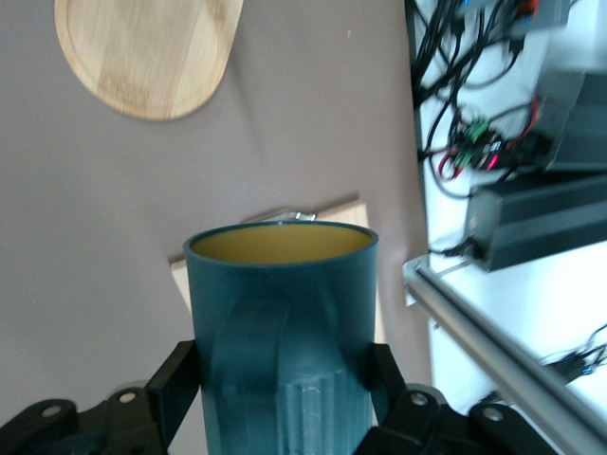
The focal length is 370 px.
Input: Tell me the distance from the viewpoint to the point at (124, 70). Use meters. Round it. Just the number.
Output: 0.32
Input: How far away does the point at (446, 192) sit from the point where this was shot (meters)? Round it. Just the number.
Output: 0.51
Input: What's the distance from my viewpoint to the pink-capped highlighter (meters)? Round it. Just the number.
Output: No pink-capped highlighter in view
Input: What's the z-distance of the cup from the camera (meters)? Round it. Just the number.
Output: 0.11
